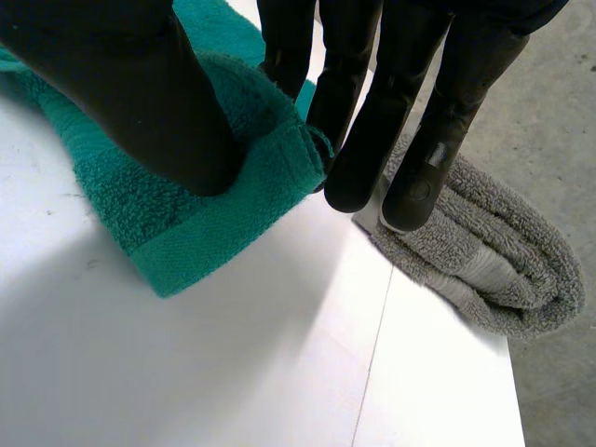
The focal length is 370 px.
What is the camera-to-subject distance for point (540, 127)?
58.5cm

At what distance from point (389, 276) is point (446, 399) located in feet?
0.270

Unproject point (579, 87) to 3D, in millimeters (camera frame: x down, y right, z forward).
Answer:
(-199, 425, 542)

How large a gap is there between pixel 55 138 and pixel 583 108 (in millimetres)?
685

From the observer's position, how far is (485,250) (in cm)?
24.9

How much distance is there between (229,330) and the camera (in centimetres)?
16.0

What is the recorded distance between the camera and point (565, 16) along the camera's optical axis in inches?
20.09

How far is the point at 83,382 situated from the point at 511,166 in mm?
692

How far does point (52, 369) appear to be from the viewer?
0.115 metres

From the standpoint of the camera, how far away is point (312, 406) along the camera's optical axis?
16.1cm

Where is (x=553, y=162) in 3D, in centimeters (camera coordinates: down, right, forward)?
(-9.6, 42.9, 60.3)

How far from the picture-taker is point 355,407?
0.572ft

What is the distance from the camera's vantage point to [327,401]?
16.8 cm

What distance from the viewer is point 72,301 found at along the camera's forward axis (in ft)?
0.426

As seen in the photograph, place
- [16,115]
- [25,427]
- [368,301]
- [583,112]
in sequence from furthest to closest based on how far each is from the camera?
[583,112], [368,301], [16,115], [25,427]

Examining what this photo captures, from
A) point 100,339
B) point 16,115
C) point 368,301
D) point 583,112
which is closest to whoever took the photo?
point 100,339

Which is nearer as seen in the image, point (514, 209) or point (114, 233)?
point (114, 233)

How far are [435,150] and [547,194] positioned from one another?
64.8 cm

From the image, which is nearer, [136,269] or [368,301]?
[136,269]

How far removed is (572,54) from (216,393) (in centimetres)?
65.7

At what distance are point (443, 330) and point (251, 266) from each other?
0.153 metres

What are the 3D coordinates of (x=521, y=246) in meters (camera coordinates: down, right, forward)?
(0.017, 0.152, 0.243)
